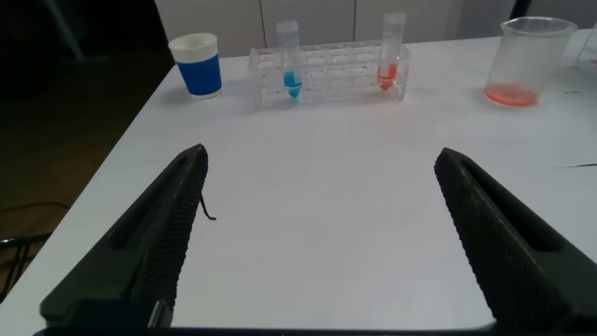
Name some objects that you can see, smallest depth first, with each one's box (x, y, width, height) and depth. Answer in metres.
1. clear plastic beaker: [484, 17, 93, 89], 0.386 m
2. test tube: [378, 12, 28, 79], 0.415 m
3. test tube: [276, 21, 26, 77], 0.436 m
4. clear test tube rack: [249, 40, 161, 69], 0.457 m
5. blue and white cup: [169, 34, 53, 65], 0.471 m

